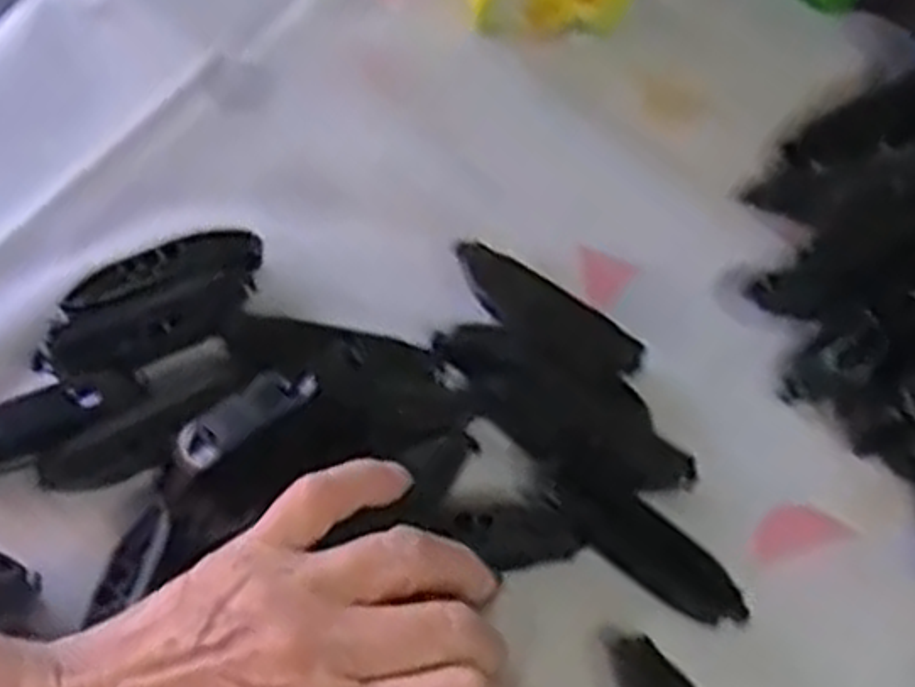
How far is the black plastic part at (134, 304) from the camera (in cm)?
42.9
